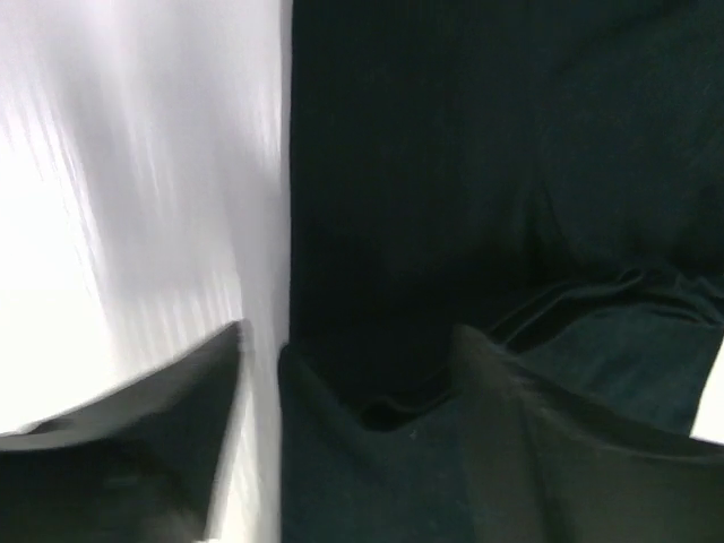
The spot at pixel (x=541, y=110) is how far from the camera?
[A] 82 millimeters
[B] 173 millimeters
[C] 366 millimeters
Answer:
[B] 173 millimeters
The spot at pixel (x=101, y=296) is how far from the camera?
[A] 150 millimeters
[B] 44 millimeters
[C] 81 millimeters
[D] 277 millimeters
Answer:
[A] 150 millimeters
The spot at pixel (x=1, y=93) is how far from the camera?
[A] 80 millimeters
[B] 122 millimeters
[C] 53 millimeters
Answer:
[B] 122 millimeters
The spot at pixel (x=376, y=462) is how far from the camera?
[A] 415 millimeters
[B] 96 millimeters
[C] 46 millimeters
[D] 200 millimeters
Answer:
[D] 200 millimeters
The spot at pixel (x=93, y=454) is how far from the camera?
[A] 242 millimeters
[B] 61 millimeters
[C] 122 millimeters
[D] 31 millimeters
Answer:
[B] 61 millimeters
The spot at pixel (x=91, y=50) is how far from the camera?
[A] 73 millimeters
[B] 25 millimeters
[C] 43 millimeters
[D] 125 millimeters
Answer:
[D] 125 millimeters
